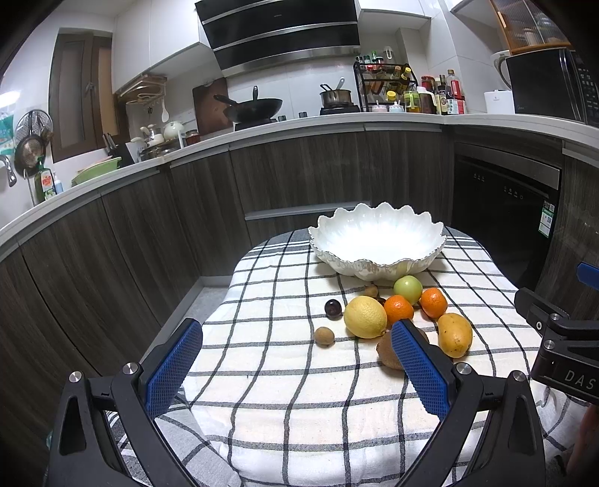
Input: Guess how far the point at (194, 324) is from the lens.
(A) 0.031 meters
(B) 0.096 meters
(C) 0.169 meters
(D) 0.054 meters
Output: B
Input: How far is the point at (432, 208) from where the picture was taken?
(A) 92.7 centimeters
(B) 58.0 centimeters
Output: A
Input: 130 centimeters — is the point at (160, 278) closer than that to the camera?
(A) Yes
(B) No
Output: A
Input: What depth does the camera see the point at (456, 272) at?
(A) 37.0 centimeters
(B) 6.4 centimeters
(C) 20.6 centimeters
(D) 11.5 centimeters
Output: A
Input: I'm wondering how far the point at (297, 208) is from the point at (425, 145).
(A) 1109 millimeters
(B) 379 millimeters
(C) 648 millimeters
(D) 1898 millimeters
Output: C
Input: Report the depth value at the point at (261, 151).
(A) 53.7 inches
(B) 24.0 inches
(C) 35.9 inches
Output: C
